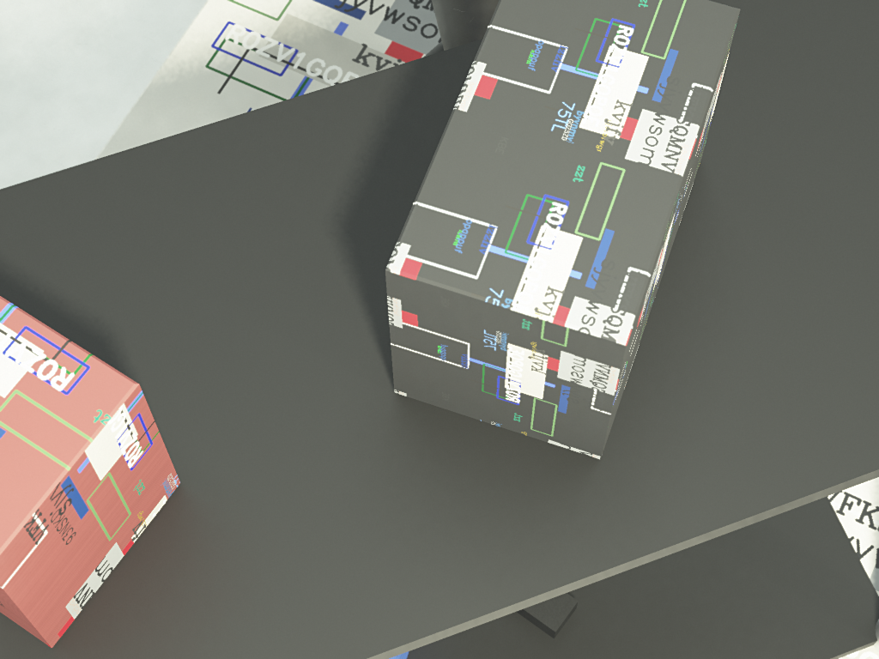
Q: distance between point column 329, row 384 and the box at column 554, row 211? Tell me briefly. Somewhere around 0.11m.
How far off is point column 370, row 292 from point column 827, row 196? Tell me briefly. Close to 0.15m.
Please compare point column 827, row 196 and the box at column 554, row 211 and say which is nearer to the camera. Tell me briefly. The box at column 554, row 211, I think.
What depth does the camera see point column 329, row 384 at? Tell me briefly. 0.50m or so.
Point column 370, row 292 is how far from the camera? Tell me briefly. About 0.52m from the camera.
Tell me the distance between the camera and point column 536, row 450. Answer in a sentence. It's 0.49m away.
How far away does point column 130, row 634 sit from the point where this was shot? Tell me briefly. Roughly 0.47m.
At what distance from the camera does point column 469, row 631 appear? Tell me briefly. About 0.76m from the camera.
